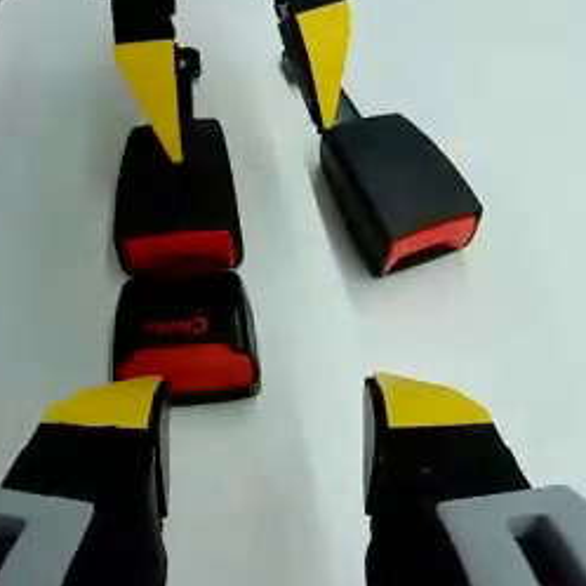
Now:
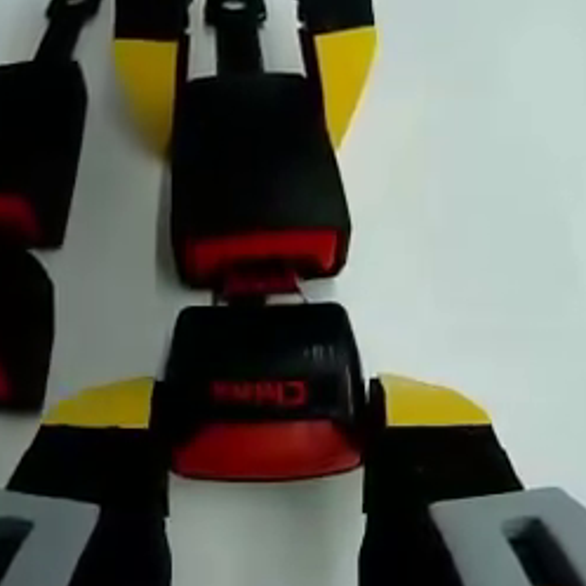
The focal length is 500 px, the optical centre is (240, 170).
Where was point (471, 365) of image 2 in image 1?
[540, 316]
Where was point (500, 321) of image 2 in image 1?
[552, 284]
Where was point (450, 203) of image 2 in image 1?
[503, 205]
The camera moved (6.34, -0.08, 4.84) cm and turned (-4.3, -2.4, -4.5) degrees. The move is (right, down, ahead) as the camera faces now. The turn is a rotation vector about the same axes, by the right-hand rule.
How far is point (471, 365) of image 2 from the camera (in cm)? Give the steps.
Same point in image 1: (540, 316)
Lens distortion: too large to triangulate
Depth by eye ≈ 13.9 cm
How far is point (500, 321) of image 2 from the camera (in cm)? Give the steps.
Same point in image 1: (552, 284)
Lens distortion: too large to triangulate
Depth by eye ≈ 14.7 cm
